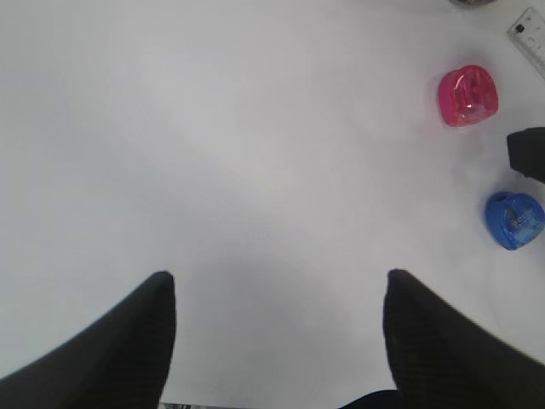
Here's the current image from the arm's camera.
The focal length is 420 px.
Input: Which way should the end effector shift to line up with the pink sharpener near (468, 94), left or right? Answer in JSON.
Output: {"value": "right"}
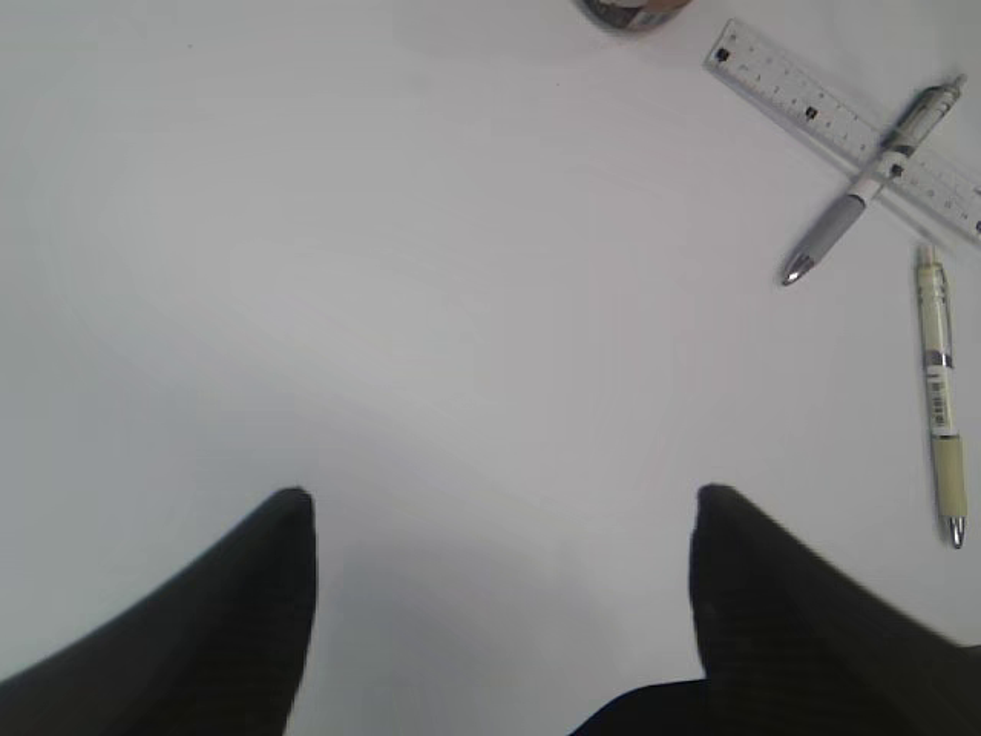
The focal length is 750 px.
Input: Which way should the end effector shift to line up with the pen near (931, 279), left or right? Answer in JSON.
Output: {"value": "right"}
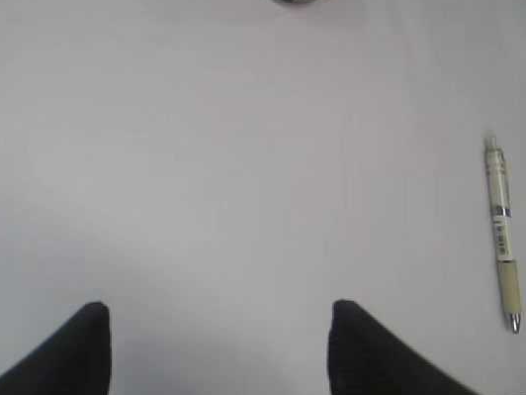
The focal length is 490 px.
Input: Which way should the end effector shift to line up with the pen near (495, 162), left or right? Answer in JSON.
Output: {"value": "right"}
